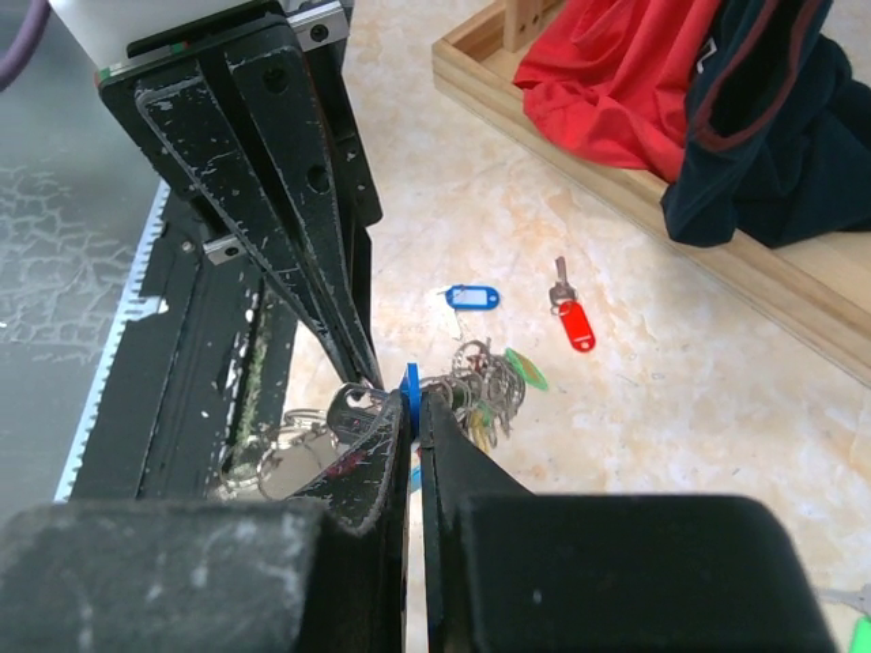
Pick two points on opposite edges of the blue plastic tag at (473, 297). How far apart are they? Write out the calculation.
Physical size ~ 4.6 cm
Opposite edges: (447, 297), (498, 297)
Size in pixels = 498 - 447 = 51 px
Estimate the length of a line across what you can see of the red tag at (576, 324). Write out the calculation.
Physical size ~ 4.7 cm
Opposite edges: (567, 302), (587, 351)
Size in pixels = sqrt((587 - 567)**2 + (351 - 302)**2) = 53 px
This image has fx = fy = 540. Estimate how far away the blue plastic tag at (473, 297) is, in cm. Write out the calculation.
Depth = focal length * physical size / size in pixels = 540 * 4.6 / 51 = 48.7 cm
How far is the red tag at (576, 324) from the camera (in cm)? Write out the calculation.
Depth = focal length * physical size / size in pixels = 540 * 4.7 / 53 = 47.9 cm
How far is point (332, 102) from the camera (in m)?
0.202
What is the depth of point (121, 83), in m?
0.153
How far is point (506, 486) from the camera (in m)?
0.087
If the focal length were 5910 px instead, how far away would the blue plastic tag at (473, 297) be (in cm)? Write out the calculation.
Depth = focal length * physical size / size in pixels = 5910 * 4.6 / 51 = 533.1 cm
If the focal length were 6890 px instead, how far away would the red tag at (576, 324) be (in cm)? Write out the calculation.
Depth = focal length * physical size / size in pixels = 6890 * 4.7 / 53 = 611.0 cm
